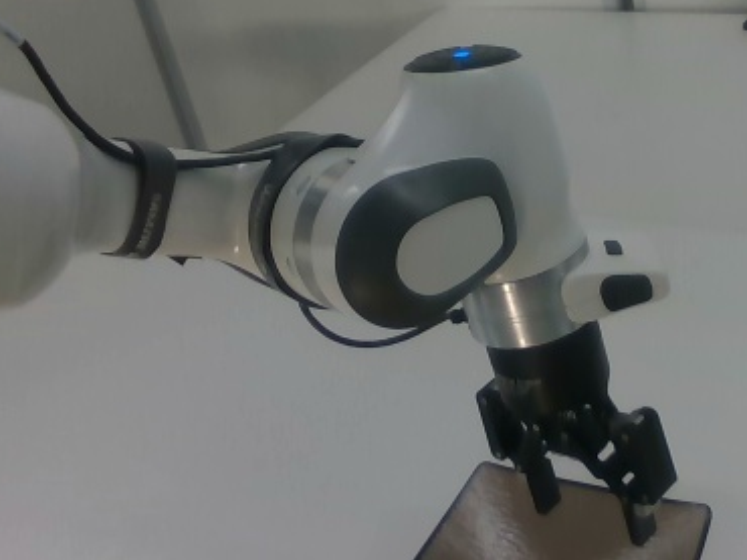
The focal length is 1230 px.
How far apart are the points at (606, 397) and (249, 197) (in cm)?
25.8
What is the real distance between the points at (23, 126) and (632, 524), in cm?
46.8
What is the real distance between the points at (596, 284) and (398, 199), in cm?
15.2
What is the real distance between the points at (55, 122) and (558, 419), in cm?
38.5
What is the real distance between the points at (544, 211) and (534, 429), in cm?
17.1
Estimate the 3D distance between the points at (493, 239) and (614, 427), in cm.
17.4
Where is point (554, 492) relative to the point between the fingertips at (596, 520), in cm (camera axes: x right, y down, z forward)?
-2.9, -1.5, 2.5
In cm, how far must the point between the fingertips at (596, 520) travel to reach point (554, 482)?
4.4
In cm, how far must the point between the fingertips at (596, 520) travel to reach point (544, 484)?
4.6
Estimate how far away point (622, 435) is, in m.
0.769
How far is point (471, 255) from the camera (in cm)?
66.8
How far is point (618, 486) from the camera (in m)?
0.799
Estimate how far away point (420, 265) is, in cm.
65.2
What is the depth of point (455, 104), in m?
0.672
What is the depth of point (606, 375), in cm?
78.8
